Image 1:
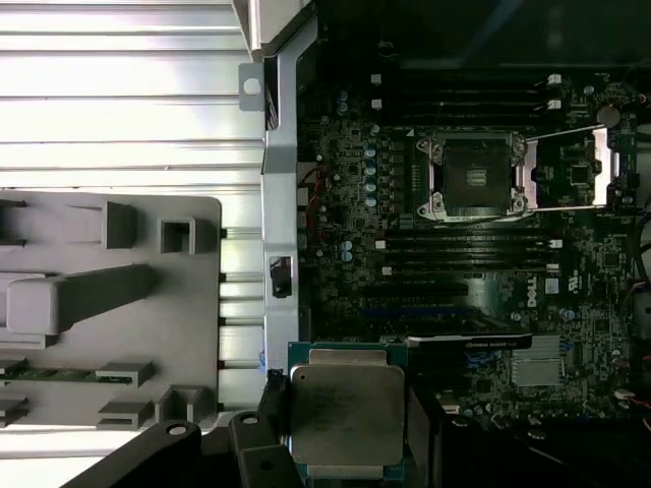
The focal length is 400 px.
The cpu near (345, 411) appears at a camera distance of 0.146 meters.
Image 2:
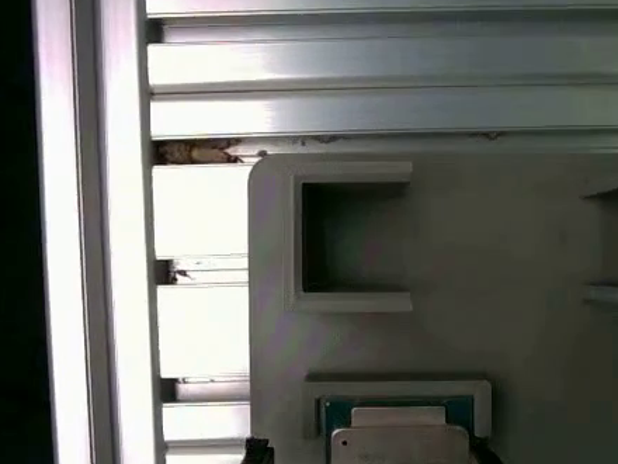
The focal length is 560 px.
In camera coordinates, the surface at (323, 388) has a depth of 0.167 meters.
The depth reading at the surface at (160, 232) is 0.190 meters.
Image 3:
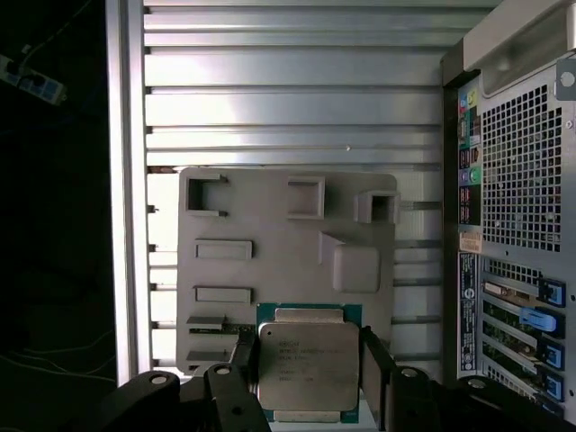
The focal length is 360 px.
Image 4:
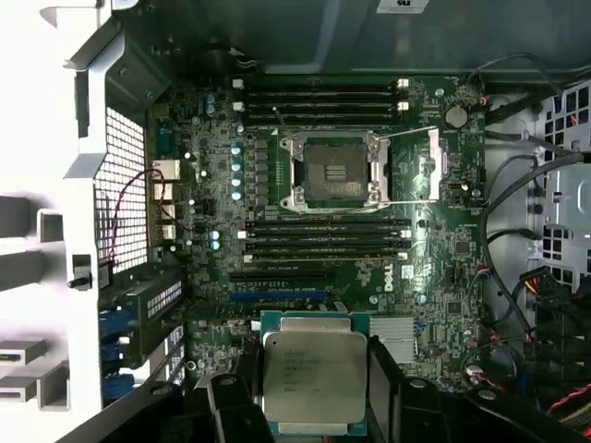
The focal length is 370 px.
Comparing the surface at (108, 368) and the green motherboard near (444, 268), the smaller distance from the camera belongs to the surface at (108, 368).
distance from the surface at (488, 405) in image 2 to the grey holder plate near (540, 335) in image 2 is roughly 0.031 meters
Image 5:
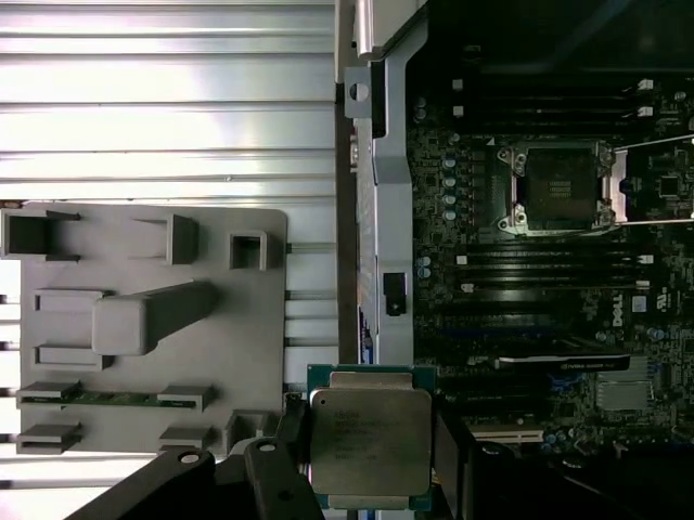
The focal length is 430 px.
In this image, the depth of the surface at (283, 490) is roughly 0.089 meters.
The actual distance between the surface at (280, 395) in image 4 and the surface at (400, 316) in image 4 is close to 0.229 meters.
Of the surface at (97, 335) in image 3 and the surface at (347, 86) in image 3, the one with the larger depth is the surface at (97, 335) in image 3.
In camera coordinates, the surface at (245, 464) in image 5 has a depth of 0.106 meters.
